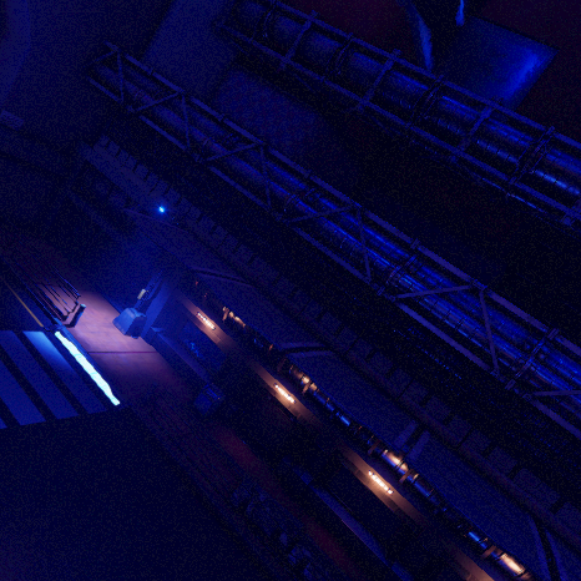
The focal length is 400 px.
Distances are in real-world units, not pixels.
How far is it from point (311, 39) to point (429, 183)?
37.6 ft

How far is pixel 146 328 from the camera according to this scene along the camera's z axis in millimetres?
19755

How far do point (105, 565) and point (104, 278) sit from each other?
15.5 m

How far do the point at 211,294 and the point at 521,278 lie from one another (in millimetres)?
26707

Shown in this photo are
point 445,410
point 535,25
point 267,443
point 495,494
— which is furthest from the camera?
point 535,25

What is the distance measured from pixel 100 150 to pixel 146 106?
4951mm

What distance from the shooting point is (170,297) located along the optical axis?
764 inches

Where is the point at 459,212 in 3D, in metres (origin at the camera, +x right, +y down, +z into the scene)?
(10.98, -4.96, 25.47)

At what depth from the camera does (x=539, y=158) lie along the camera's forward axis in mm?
14981

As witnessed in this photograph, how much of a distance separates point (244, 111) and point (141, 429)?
57.5ft

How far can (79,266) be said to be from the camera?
22790mm

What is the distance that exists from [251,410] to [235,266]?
21.2ft

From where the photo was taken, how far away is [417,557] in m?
13.6

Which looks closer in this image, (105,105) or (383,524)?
(383,524)

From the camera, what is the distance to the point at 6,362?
535 inches

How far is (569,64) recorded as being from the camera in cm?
2388

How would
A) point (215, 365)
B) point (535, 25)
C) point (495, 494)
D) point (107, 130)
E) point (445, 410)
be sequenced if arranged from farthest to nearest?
1. point (535, 25)
2. point (107, 130)
3. point (215, 365)
4. point (445, 410)
5. point (495, 494)

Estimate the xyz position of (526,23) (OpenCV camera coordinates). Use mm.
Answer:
(14893, -16660, 25299)

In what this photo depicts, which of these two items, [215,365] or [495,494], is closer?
[495,494]

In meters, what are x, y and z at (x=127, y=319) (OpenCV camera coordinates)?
(-7.52, 1.46, 19.23)

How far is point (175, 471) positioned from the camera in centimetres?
1326

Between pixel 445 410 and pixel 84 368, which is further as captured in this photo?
pixel 84 368

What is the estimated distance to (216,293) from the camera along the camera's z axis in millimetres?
12831
